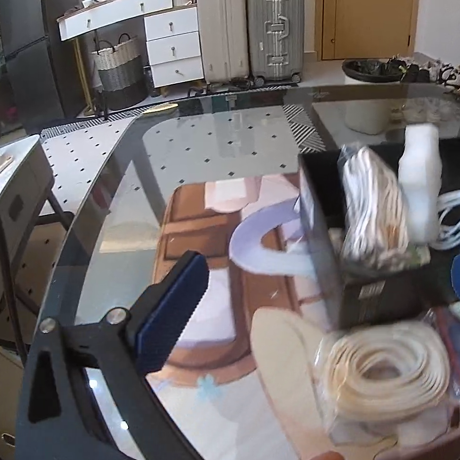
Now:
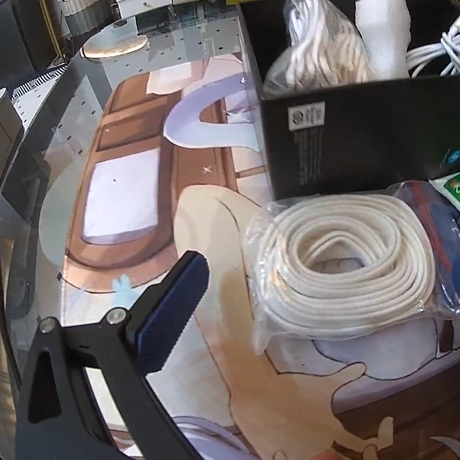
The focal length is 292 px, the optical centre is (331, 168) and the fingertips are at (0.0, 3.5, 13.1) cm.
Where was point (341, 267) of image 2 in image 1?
[382, 374]
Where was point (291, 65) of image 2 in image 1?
[357, 241]
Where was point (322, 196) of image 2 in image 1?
[372, 326]
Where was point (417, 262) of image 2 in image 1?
[437, 371]
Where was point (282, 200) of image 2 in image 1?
[344, 330]
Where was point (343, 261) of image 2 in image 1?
[383, 369]
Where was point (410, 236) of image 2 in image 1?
[432, 354]
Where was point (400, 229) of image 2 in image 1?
[426, 349]
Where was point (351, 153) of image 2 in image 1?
[397, 302]
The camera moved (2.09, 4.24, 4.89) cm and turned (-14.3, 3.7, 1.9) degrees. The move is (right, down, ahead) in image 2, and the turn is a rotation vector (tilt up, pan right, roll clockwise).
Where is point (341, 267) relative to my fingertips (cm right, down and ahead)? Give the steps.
In image 1: (382, 374)
Lens distortion: too large to triangulate
Depth ≈ 13.0 cm
Right of the camera ≈ 0.5 cm
Down from the camera ≈ 4.6 cm
Offset = (right, down, depth) - fingertips = (0.5, 4.6, 13.0) - (0.0, 3.5, 13.1) = (0.5, 1.1, -0.1) cm
Is that point where the fingertips would close? maybe
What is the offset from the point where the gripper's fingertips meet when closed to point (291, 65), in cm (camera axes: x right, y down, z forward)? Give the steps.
In image 1: (357, 241)
Lens distortion: too large to triangulate
Depth ≈ 11.4 cm
Right of the camera ≈ -1.6 cm
Down from the camera ≈ -4.3 cm
Offset = (right, down, depth) - fingertips = (-1.6, -4.3, 11.4) - (0.0, 3.5, 13.1) = (-1.6, -7.8, -1.7) cm
Is that point where the fingertips would close? no
